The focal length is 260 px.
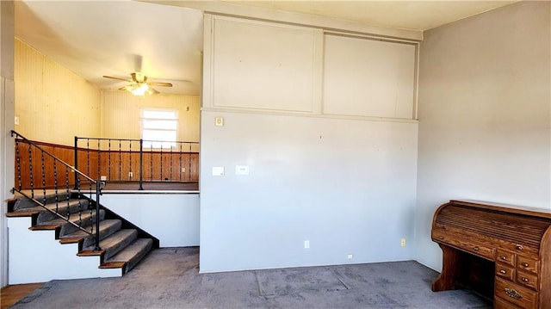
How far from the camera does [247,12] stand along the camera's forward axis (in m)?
3.42

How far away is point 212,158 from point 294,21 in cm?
219

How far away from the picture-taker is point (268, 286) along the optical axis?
10.1ft

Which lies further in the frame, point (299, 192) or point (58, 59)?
point (58, 59)

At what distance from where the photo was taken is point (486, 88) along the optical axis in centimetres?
313

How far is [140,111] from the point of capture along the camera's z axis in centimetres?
796

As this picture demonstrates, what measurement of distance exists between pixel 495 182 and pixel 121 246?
196 inches

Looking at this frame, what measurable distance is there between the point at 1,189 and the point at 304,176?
3.63 m

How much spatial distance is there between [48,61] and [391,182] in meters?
6.78

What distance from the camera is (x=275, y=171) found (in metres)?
3.56

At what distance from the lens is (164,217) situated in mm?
4500

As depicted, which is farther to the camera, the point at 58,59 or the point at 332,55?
the point at 58,59

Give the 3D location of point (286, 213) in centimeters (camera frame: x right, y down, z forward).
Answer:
(15, 82, 360)

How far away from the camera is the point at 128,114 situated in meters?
7.89

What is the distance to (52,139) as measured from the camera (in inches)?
214

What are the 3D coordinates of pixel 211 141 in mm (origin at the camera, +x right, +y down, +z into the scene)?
(-833, -168, 3367)

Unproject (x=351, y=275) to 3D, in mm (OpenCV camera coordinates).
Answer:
(1003, 1587, 3412)

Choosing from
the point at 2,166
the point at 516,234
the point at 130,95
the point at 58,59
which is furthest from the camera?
the point at 130,95

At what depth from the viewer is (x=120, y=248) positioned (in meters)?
3.76

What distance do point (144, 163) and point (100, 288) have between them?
5.53m

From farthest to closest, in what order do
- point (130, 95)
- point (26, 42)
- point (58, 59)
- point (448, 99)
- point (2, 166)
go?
point (130, 95) > point (58, 59) > point (26, 42) > point (448, 99) > point (2, 166)

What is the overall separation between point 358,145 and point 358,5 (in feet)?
6.06
